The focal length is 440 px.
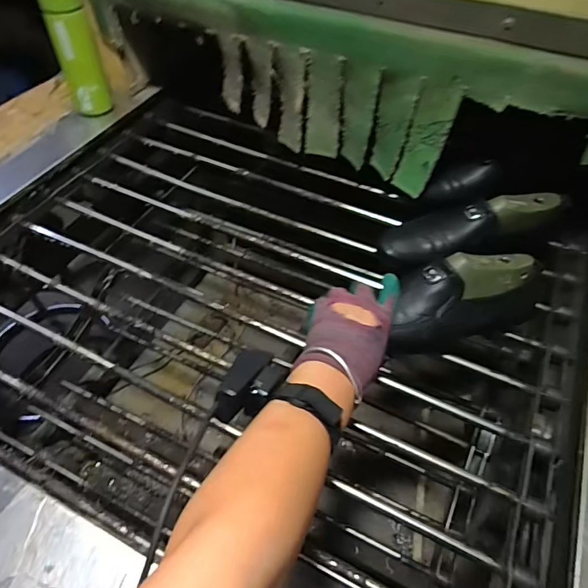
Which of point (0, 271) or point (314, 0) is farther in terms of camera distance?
point (0, 271)

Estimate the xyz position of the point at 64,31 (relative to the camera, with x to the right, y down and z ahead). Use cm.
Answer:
(-36.0, -41.1, 69.2)

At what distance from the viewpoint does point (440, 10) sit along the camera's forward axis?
0.515 metres

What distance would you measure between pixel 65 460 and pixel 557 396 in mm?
795

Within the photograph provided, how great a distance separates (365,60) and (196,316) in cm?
92.3

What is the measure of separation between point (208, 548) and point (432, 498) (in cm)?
93.9

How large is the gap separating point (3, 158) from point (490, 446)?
2.967ft

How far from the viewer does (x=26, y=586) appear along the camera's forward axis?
13.50 inches

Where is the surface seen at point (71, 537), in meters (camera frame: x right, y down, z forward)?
(-0.184, 0.201, 0.364)

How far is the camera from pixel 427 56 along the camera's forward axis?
550mm

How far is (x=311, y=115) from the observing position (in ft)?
2.235

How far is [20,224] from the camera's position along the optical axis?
0.669m

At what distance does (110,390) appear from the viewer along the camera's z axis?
1.133 m

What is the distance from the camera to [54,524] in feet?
1.213

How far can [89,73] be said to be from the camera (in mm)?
771

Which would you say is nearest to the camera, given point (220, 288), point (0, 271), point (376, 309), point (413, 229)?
point (376, 309)

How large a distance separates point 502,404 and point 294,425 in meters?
0.615

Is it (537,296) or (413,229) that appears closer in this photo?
(537,296)

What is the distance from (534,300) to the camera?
21.38 inches

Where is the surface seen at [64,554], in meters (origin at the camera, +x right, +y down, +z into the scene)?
(-0.185, 0.211, 0.356)

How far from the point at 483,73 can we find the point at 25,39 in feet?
4.365

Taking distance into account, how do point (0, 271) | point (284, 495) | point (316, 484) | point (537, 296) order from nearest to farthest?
point (284, 495)
point (316, 484)
point (537, 296)
point (0, 271)
